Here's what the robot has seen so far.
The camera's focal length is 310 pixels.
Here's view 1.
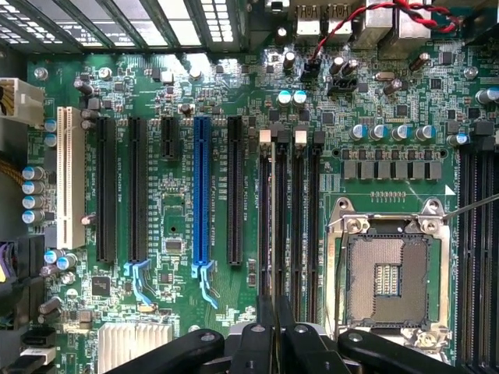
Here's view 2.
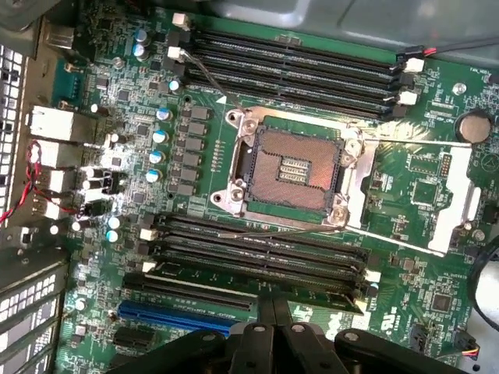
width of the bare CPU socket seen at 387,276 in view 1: 4.9 centimeters
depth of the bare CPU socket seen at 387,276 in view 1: 19.1 centimeters
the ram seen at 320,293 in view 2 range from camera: 20.6 centimeters
